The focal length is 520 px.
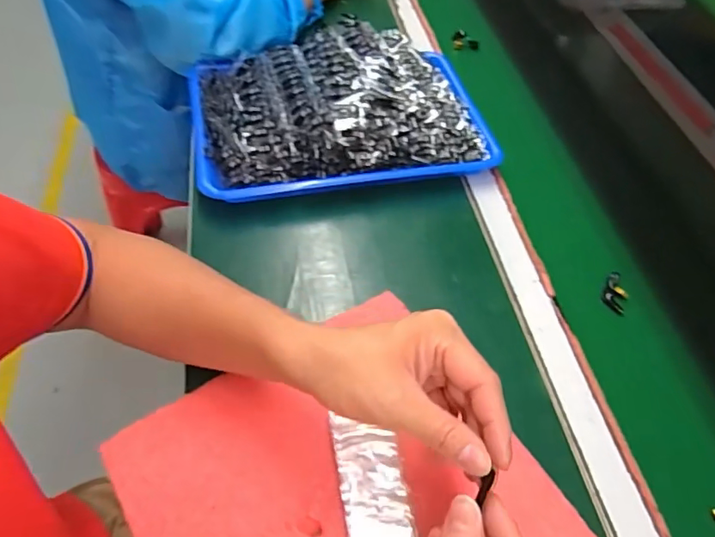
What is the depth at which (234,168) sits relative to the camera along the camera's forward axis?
0.577 metres

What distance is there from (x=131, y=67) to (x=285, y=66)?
0.348 metres

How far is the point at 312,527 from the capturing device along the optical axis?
36.0 centimetres

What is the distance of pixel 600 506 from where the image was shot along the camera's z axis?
37.3 centimetres

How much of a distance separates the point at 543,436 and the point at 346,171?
341 millimetres

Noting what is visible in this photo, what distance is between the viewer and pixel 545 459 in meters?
0.401

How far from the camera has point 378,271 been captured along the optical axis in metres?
0.527

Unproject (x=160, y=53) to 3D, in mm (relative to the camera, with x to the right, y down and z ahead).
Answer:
(-241, -267, 706)

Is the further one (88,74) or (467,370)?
(88,74)

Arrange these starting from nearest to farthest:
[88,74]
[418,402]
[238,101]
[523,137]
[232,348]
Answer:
[418,402] < [232,348] < [238,101] < [523,137] < [88,74]

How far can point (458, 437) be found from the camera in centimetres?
28.4

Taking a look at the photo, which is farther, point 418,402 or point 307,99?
point 307,99

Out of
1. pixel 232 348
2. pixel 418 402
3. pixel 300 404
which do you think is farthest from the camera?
pixel 300 404

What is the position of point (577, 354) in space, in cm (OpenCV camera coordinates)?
(20.7, 8.0, 46.1)

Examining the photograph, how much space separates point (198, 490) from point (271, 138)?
35.4 centimetres

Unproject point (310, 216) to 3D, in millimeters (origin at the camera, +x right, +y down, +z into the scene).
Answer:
(-47, -56, 583)

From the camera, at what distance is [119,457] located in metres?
0.388

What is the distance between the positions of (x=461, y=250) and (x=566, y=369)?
6.32 inches

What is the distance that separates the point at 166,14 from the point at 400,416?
0.582 metres

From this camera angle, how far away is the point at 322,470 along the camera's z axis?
38.5cm

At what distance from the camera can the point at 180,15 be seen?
64.9 cm

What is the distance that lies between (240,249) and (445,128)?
25.8 centimetres

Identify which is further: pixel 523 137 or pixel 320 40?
pixel 523 137
